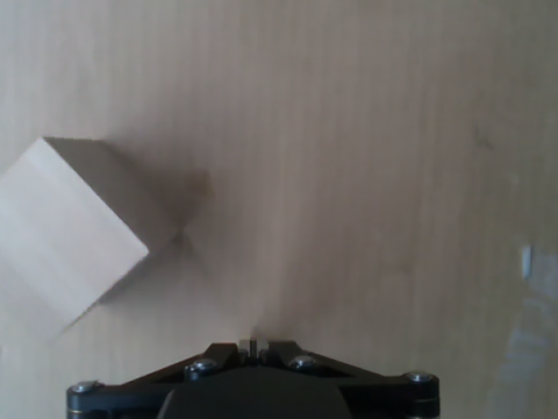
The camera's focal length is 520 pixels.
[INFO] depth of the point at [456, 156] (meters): 0.253
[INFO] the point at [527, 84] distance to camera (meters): 0.249
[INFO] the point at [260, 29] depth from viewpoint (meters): 0.248
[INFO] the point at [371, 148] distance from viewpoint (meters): 0.253
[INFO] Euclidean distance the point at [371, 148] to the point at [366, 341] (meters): 0.095
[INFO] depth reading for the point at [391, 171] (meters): 0.254
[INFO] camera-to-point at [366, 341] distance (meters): 0.263
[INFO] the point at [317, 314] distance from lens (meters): 0.262
